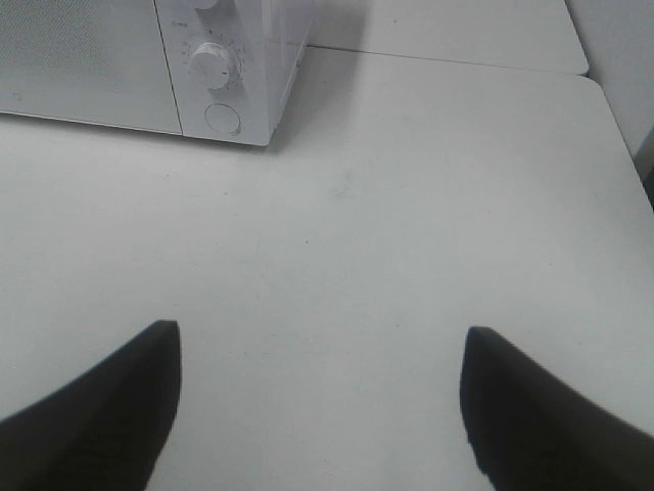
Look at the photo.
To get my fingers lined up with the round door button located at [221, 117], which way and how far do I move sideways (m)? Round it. That's 0.10 meters left.
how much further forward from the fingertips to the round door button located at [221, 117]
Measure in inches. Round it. 16 inches.
